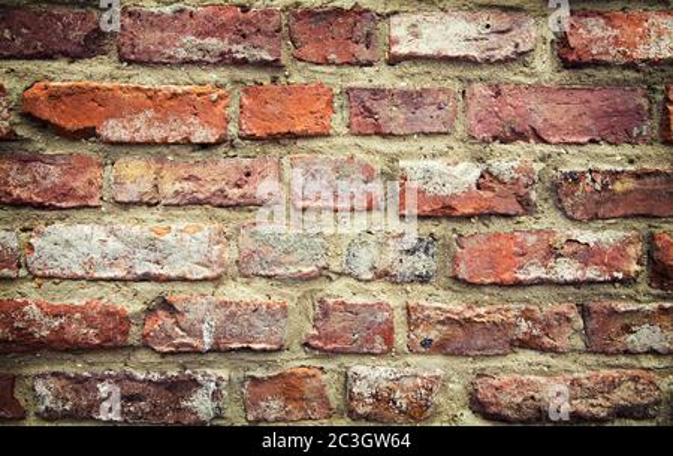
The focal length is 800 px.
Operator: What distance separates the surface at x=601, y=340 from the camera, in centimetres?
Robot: 92.4
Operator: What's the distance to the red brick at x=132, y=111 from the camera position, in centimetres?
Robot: 89.4
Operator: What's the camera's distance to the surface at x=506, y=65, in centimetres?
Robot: 91.4
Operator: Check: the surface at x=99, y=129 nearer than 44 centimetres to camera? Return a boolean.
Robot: False
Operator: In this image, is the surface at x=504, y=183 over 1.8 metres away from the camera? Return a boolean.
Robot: False
